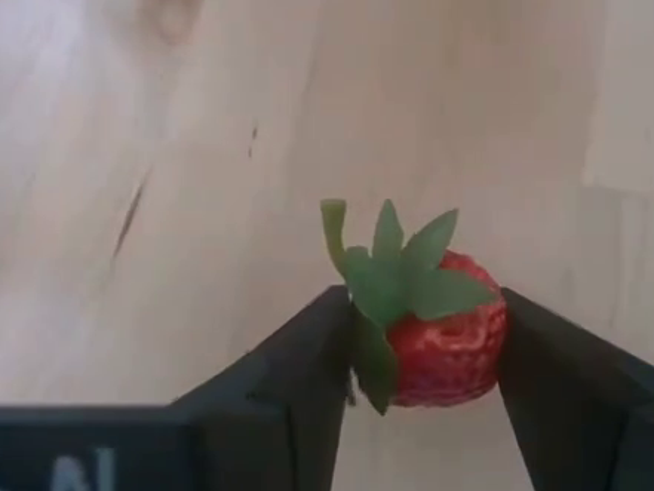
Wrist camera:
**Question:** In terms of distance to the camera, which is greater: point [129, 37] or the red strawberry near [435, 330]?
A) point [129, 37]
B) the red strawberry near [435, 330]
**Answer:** A

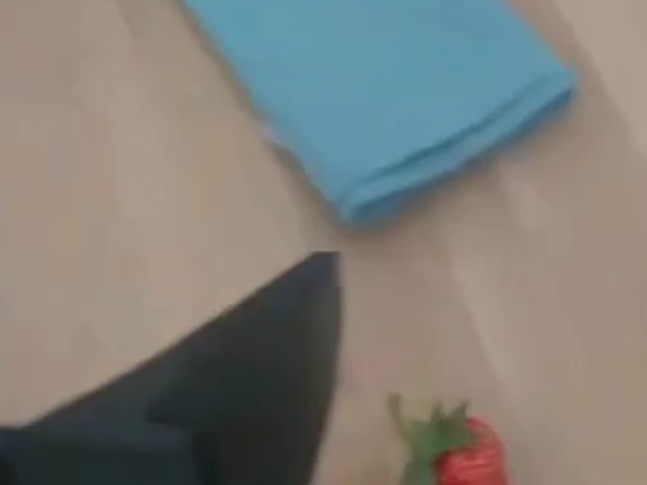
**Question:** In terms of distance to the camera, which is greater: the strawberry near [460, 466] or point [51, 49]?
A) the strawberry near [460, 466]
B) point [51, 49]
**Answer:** B

